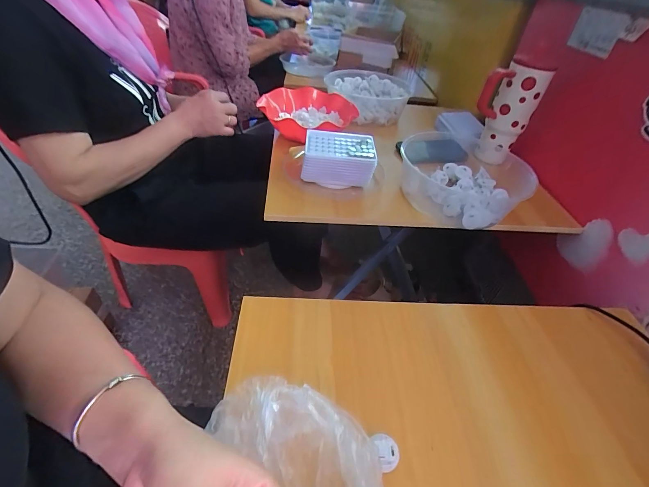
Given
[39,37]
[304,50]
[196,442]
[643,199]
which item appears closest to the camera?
[196,442]

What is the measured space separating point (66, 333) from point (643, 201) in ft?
3.96

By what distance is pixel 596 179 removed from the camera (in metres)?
0.87

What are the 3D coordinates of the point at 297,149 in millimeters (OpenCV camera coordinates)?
(-59, -204, 690)

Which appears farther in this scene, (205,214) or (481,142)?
(481,142)

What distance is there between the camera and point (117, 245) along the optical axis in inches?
31.22

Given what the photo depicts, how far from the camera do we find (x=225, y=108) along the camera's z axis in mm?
738

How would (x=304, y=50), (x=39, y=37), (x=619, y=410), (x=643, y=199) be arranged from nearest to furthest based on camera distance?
(x=619, y=410) < (x=39, y=37) < (x=643, y=199) < (x=304, y=50)

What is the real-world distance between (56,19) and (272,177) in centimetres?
55.4

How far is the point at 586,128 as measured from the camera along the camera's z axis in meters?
0.84

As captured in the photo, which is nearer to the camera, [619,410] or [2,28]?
[619,410]

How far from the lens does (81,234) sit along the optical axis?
1383 mm

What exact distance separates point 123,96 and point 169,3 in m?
1.38

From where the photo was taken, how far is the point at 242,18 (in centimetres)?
165.8

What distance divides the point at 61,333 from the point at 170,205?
1.420 feet

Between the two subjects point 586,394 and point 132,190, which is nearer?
point 586,394

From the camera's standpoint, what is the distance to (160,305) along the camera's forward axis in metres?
1.04

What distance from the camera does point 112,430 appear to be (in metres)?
0.21

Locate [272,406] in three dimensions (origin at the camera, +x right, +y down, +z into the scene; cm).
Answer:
(-5.0, 15.5, 30.1)

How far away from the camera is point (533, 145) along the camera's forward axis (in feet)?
3.02

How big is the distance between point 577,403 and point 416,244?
85.1 centimetres

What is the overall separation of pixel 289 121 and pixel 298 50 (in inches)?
46.17

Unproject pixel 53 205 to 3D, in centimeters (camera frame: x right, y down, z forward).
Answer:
(-125.7, -17.7, 146.7)
